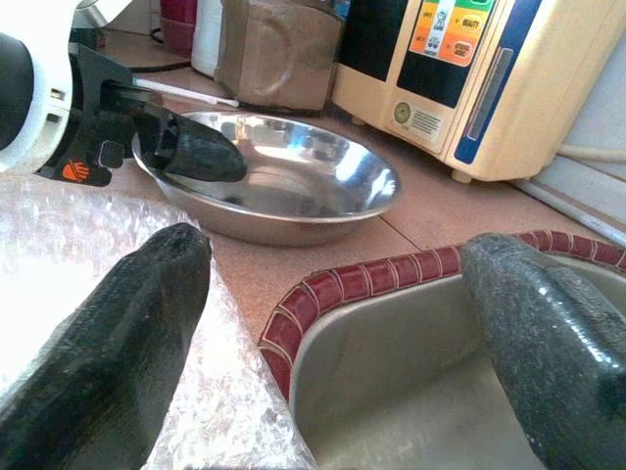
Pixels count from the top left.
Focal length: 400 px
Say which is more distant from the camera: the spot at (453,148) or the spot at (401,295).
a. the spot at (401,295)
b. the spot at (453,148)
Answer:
b
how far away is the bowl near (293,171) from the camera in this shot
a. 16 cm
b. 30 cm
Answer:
b
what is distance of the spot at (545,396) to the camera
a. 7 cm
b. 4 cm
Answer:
a
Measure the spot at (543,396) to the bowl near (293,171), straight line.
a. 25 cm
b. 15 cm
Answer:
a
